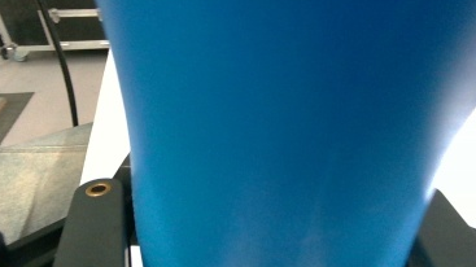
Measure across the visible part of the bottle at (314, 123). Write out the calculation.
Actual size ~ 6.3 cm
Edges: (129, 123), (462, 123)
Size in the image = 462 - 129 = 333 px
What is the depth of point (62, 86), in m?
1.766
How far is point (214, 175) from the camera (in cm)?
5.3
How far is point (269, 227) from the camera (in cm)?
5.6
